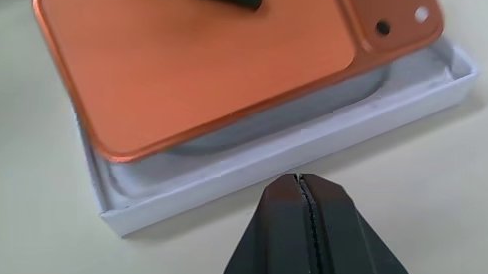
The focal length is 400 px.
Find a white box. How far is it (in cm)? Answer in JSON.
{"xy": [436, 65], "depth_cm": 21.0}
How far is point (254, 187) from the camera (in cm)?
17.5
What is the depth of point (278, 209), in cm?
7.6
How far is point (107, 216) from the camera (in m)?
0.154
